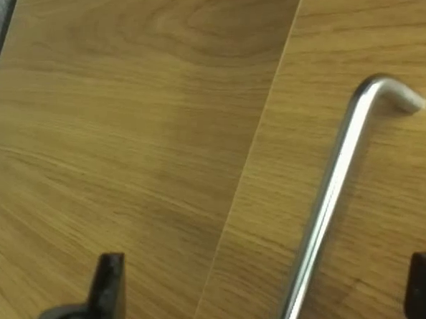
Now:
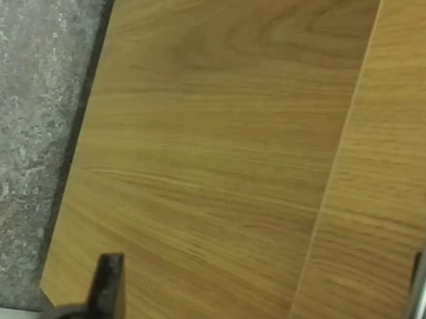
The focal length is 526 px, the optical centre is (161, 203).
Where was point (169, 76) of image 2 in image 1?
[66, 57]
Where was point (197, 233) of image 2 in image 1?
[77, 217]
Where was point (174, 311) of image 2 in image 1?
[52, 294]
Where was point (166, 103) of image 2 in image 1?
[61, 84]
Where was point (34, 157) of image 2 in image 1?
out of view
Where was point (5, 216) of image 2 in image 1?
out of view
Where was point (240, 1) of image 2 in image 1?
out of view
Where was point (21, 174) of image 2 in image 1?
out of view
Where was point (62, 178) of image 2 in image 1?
out of view
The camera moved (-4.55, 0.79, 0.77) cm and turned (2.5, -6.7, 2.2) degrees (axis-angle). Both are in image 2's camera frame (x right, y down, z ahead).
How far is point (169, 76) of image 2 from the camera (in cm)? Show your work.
Same point in image 1: (66, 57)
Lens distortion: small
Without the rotation = (66, 57) rotated by (-2.5, 6.7, -2.2) degrees = (124, 86)
Shift in x = 124 - 169 = -45 px
Pixels from centre = 124 - 161 = -37 px
Depth = (focal length × move right - pixels from centre × move ahead) / shift = (526 × (-4.55) - (-37) × 0.77) / (-45) = (-2393.3 - (-28.49)) / (-45) = -2364.81 / (-45) = 52.6 cm
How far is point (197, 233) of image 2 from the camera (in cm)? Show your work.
Same point in image 1: (77, 217)
Lens distortion: small
Without the rotation = (77, 217) rotated by (-2.5, 6.7, -2.2) degrees = (140, 242)
Shift in x = 140 - 197 = -57 px
Pixels from centre = 140 - 161 = -21 px
Depth = (focal length × move right - pixels from centre × move ahead) / shift = (526 × (-4.55) - (-21) × 0.77) / (-57) = (-2393.3 - (-16.17)) / (-57) = -2377.13 / (-57) = 41.7 cm
